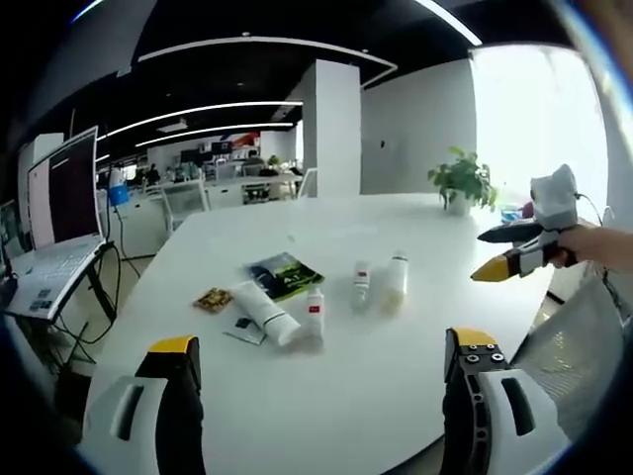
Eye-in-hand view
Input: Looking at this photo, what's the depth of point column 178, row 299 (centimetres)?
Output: 33.1
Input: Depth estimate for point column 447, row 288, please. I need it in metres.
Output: 0.359
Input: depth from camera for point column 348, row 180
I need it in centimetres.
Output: 308.7
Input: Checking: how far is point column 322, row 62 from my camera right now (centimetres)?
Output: 227.8
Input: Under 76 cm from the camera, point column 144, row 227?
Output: Nope.
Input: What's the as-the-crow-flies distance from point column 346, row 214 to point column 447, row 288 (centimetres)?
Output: 58.3
